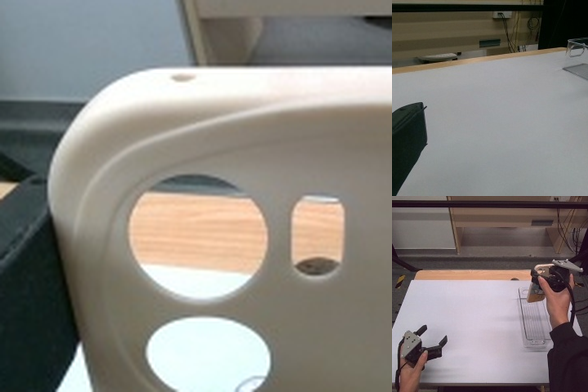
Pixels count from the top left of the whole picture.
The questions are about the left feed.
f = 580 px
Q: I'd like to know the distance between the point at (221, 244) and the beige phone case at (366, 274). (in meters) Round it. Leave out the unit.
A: 0.37
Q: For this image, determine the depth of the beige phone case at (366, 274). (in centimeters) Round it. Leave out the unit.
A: 8
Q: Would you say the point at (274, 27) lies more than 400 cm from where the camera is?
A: no
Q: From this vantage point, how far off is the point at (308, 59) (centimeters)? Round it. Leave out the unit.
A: 183
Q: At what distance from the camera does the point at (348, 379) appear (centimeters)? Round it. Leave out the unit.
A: 8
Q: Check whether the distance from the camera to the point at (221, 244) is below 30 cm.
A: no
